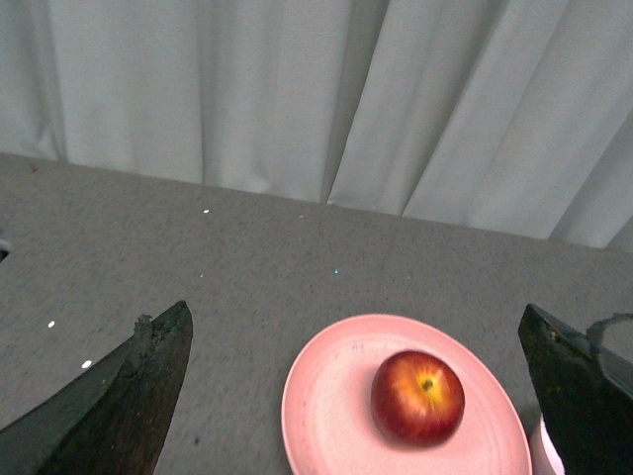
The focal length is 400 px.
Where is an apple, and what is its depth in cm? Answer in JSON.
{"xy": [418, 401], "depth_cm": 31.9}
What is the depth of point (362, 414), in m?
0.372
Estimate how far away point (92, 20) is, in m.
0.485
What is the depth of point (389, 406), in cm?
32.8
